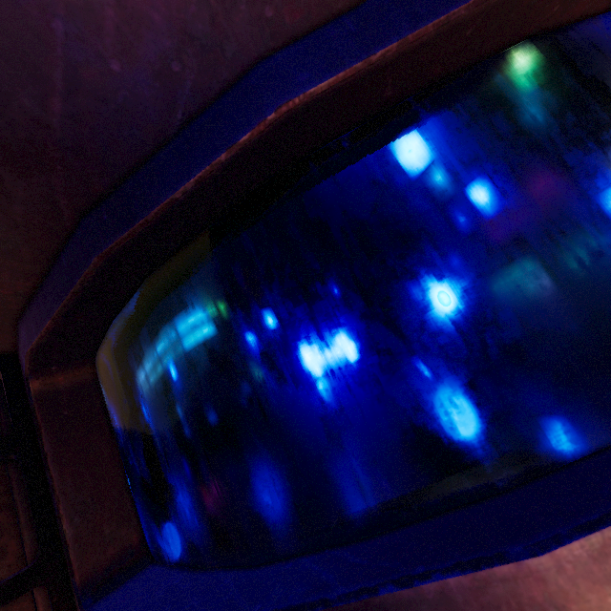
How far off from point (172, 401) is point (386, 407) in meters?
0.77

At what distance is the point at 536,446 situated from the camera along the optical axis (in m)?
0.70

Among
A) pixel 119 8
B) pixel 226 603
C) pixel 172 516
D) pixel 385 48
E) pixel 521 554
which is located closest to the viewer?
pixel 521 554

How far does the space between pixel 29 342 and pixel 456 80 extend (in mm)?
1809

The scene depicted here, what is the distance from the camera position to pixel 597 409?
69 centimetres

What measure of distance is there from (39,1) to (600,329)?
4.49ft

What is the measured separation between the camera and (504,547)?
21.5 inches

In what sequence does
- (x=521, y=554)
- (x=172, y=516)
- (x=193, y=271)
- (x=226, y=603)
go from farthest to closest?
1. (x=172, y=516)
2. (x=193, y=271)
3. (x=226, y=603)
4. (x=521, y=554)

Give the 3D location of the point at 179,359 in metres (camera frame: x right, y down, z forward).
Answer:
(-0.44, 0.19, 1.07)

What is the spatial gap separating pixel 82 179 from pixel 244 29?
1.96 feet

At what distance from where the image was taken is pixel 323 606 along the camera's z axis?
626 millimetres

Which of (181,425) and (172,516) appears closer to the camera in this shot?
(181,425)

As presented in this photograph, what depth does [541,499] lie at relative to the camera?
61cm

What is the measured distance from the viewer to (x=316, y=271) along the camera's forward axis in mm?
890

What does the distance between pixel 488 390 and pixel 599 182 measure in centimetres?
61

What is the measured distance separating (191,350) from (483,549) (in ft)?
3.00

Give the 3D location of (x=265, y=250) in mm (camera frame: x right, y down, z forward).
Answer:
(-123, -170, 949)

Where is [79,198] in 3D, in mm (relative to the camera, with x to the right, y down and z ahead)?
(-680, -324, 920)

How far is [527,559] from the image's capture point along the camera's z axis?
1.68 feet

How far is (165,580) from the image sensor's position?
112 cm

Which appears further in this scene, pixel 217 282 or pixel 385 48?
pixel 217 282

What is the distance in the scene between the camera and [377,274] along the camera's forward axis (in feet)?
2.73

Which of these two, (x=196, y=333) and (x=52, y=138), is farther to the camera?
(x=196, y=333)
